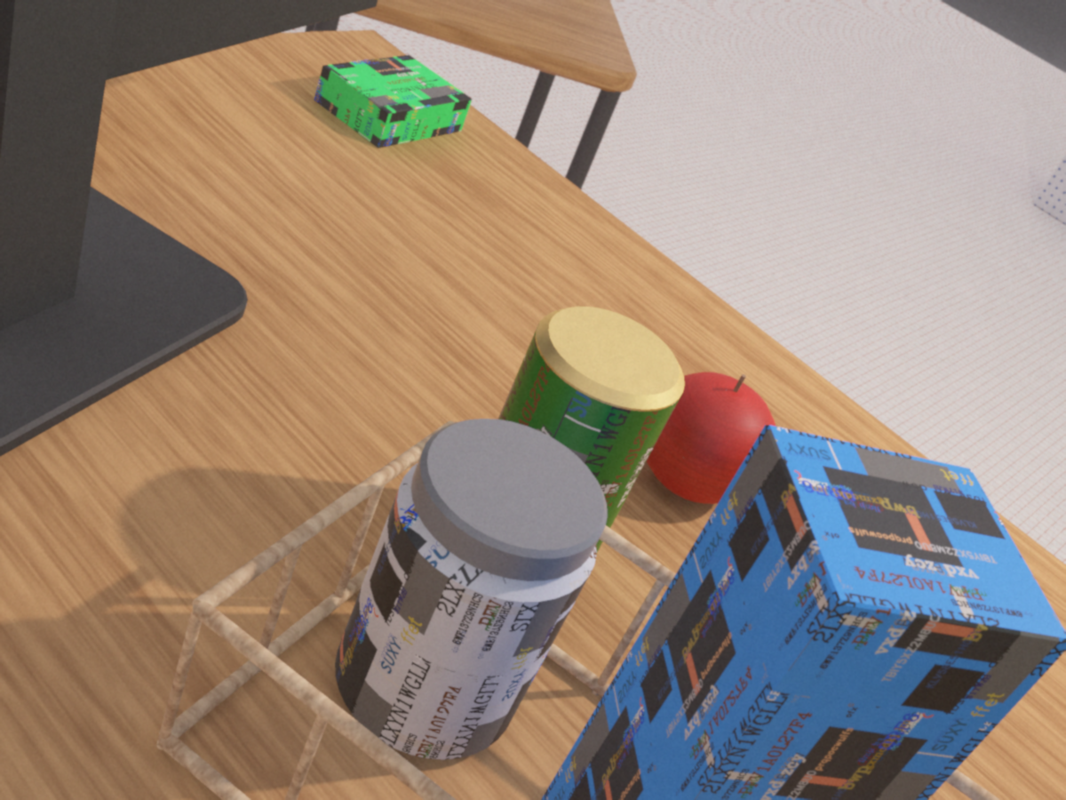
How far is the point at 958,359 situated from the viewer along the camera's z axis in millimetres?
2338

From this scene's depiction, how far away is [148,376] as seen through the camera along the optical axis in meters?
0.567

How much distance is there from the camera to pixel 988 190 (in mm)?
3213

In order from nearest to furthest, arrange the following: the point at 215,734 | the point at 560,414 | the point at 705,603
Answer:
1. the point at 705,603
2. the point at 215,734
3. the point at 560,414

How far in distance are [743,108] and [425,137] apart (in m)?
2.331

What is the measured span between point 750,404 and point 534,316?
0.171 m

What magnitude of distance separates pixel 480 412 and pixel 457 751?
0.225m

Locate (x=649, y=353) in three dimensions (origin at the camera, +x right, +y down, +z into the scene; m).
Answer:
(0.049, -0.019, 0.499)

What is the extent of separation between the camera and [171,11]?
1.871 feet

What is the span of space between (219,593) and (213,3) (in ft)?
1.116

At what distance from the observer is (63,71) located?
48.7 cm

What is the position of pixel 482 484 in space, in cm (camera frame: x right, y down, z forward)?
(-1.7, 2.9, 40.7)

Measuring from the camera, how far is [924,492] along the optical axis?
1.111ft

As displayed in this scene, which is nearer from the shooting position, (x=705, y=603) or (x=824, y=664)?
(x=824, y=664)

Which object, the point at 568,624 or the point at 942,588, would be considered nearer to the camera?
the point at 942,588

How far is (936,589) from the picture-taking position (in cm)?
30.5

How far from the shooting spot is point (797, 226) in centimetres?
257.6
